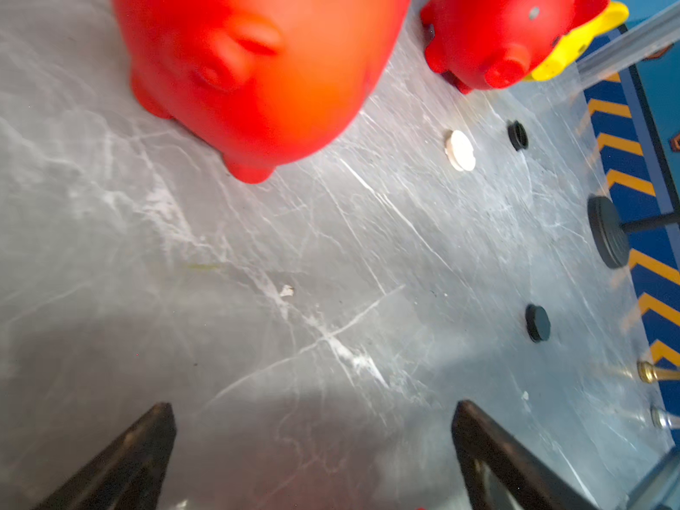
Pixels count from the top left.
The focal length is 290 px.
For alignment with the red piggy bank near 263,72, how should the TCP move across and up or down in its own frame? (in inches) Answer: Move 0.6 in left and 3.7 in up.
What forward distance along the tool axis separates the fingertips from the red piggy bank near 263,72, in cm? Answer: Still 3.4 cm.
